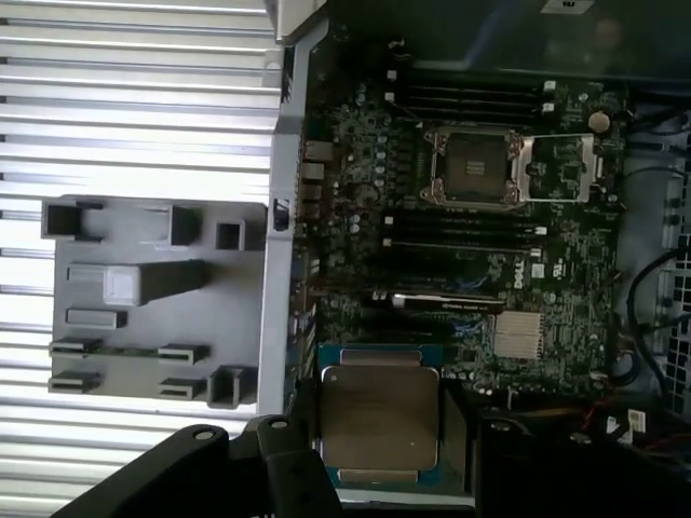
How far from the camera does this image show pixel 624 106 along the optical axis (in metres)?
0.409

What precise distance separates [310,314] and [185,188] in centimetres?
19.7

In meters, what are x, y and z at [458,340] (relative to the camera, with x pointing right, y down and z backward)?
(0.109, 0.075, -0.417)

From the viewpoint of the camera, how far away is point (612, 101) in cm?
40.9

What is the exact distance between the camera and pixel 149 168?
0.440 meters

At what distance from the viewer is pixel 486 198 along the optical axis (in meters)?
0.411

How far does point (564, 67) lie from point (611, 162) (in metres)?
0.103

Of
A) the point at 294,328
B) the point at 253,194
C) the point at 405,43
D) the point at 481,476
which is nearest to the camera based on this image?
the point at 481,476

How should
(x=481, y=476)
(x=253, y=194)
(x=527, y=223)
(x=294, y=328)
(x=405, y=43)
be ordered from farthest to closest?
(x=253, y=194)
(x=527, y=223)
(x=405, y=43)
(x=294, y=328)
(x=481, y=476)

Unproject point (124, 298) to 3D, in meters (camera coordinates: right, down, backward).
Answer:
(-0.156, 0.024, -0.298)

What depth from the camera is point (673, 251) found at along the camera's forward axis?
0.400m

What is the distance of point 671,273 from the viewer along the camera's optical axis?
424 millimetres

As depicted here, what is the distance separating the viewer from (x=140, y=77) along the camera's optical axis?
0.438m

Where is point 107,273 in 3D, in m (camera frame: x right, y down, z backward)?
(-0.168, 0.007, -0.298)

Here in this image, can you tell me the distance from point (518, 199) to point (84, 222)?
43.6 cm

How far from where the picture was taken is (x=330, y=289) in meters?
0.359

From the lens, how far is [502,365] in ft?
1.365

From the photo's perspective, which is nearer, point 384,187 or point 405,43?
point 405,43

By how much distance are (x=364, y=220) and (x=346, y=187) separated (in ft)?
0.121

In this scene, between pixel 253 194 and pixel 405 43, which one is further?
pixel 253 194

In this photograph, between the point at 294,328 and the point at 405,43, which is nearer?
the point at 294,328

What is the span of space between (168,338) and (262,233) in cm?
14.6

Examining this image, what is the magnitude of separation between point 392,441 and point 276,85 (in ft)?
1.252
